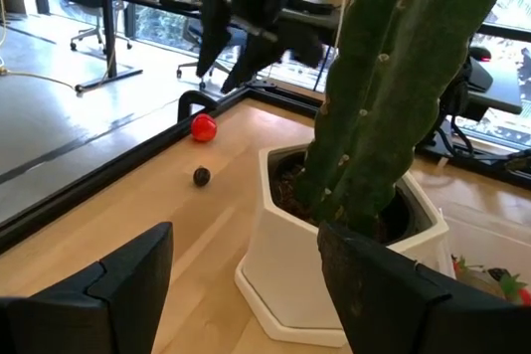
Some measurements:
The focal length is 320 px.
Should the hand be moved left or right to match up with the white hexagonal pot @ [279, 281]? Reply in plain English. The white hexagonal pot is positioned to the gripper's right.
Distance the end effector must still advance to draw even with the cactus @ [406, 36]? Reply in plain English. Ignoring sideways offset, the cactus is ahead of the fingertips along the tool axis by 86 mm.
Which way, up or down in its own camera frame, should the end effector shift to point directly at the white hexagonal pot? Reply in plain English. The gripper, to aim squarely at the white hexagonal pot, must move in the image down.
Relative to the gripper, is the cactus on the left? (Y/N) N
